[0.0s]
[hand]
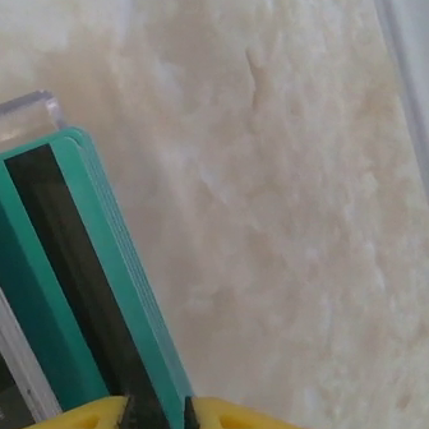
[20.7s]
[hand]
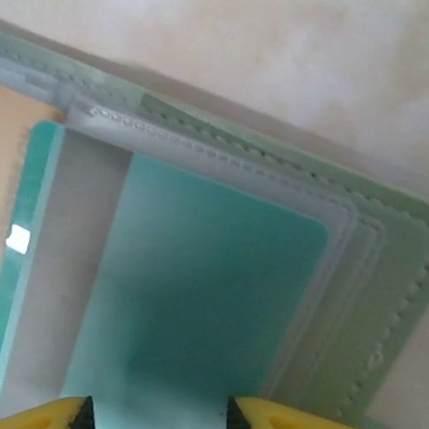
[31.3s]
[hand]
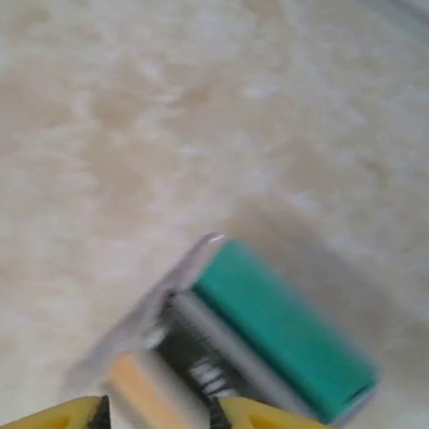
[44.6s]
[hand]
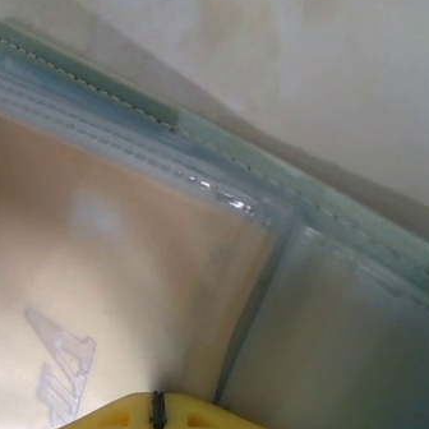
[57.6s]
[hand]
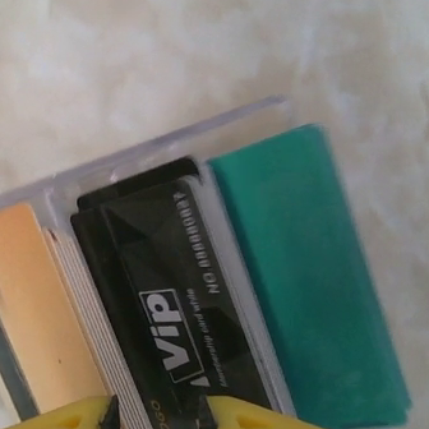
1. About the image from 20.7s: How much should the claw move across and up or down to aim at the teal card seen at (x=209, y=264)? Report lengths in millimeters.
9 mm right; 26 mm up.
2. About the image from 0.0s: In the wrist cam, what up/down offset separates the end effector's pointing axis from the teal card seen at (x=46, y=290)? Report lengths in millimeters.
3 mm up.
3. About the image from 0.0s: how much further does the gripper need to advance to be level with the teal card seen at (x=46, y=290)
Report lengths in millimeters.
40 mm.
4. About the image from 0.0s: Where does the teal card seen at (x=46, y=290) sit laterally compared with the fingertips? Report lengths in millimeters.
29 mm left.
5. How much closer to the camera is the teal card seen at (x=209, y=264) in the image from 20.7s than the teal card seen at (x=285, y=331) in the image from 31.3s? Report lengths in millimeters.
128 mm.
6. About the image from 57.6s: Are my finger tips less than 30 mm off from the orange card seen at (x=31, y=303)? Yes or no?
No.
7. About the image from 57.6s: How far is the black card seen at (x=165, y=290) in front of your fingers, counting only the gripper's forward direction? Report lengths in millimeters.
49 mm.
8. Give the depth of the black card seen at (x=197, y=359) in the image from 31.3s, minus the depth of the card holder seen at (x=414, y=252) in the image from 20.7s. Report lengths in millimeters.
149 mm.
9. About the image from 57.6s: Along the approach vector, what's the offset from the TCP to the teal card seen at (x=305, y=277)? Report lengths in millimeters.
47 mm.
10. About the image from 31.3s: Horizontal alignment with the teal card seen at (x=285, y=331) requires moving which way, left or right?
Right.
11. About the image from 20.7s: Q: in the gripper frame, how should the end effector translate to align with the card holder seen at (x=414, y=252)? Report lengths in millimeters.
42 mm right; 33 mm up.
